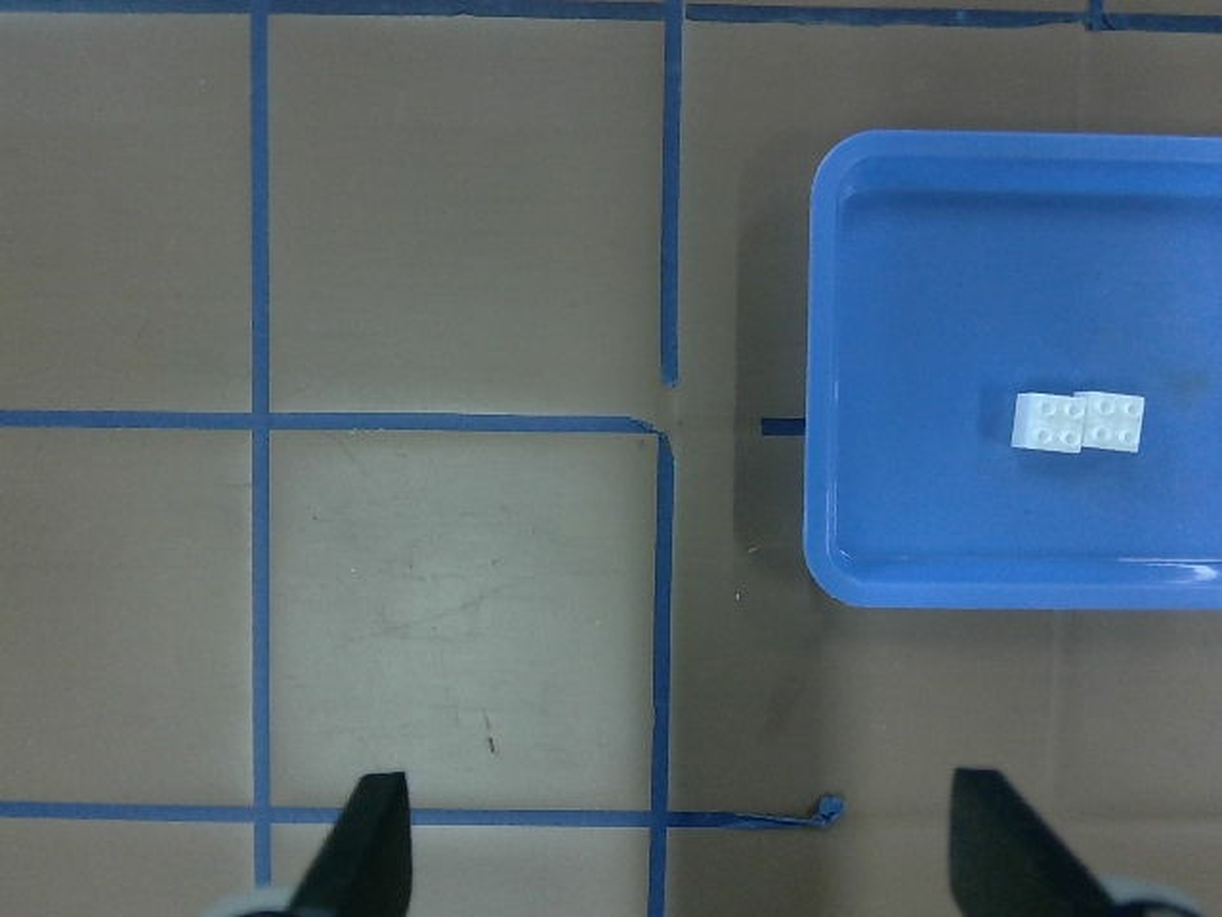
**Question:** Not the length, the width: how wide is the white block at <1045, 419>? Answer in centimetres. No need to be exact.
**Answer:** 4 cm

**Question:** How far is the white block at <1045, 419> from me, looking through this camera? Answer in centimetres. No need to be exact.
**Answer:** 50 cm

